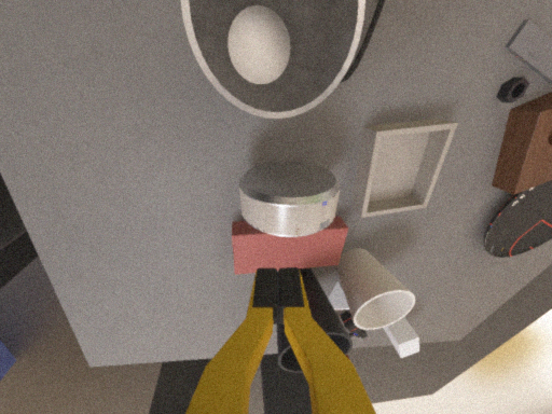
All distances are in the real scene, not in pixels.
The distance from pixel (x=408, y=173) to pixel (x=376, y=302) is 17.7 cm.
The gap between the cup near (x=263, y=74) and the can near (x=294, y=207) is 5.2 cm.
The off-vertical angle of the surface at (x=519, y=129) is 0 degrees.
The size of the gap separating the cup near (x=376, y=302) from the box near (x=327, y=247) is 1.6 cm.
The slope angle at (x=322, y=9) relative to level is 82 degrees.
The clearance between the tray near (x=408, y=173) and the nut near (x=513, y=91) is 6.3 cm.
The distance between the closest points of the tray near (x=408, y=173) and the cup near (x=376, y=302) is 7.0 cm.
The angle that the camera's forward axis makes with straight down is 33 degrees.
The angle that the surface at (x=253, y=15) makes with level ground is 0 degrees.
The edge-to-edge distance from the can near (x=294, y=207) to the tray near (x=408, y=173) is 4.5 cm.
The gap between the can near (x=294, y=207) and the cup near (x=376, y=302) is 11.4 cm.
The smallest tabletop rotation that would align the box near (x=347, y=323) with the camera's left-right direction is 53 degrees.
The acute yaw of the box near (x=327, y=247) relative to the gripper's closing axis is 4 degrees.
